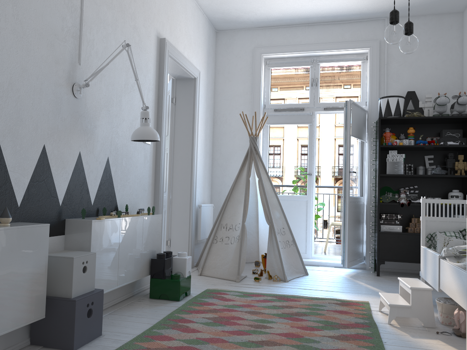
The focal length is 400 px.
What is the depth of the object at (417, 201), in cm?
427.3
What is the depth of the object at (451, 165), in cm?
429.1
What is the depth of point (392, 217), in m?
4.369
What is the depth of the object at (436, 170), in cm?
427.1
